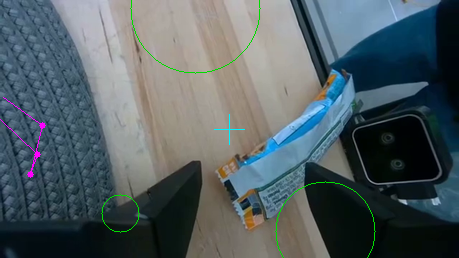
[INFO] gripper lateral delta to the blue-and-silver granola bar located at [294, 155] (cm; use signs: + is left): -2.1
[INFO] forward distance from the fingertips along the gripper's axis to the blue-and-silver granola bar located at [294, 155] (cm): 0.9
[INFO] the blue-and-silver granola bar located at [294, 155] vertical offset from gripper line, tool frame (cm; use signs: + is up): +0.4
